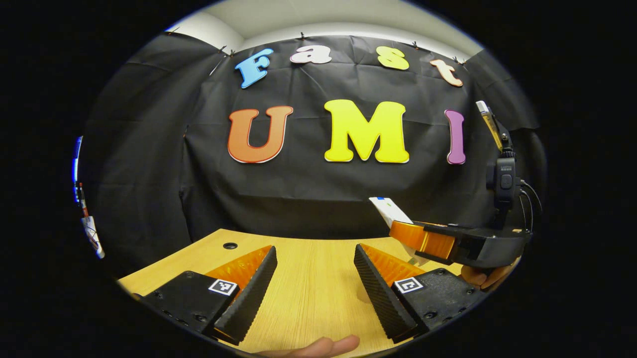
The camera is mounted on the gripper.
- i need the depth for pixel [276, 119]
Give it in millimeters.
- 597 mm
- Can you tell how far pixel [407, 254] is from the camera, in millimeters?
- 402 mm
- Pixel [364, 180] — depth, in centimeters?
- 56.5 cm
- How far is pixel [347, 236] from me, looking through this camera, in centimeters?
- 59.0 cm
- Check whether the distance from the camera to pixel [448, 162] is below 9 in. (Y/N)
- N
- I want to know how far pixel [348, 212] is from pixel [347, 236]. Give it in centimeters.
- 11.9 cm
